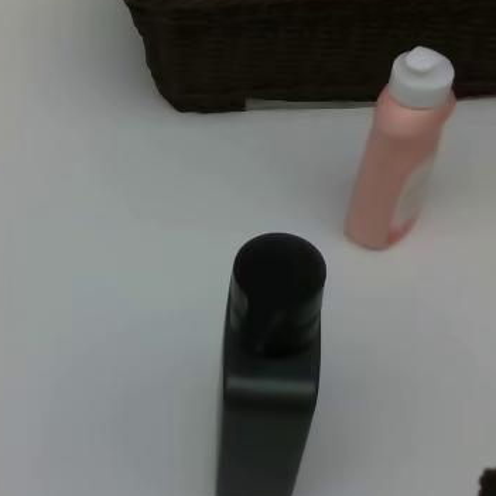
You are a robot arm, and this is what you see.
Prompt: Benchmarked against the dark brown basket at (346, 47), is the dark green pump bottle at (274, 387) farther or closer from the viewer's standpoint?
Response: closer

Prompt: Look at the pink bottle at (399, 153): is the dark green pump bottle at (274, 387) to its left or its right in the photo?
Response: left

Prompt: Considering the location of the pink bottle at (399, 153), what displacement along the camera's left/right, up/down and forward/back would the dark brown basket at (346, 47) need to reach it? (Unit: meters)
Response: right: 0.007 meters, down: 0.074 meters, back: 0.086 meters

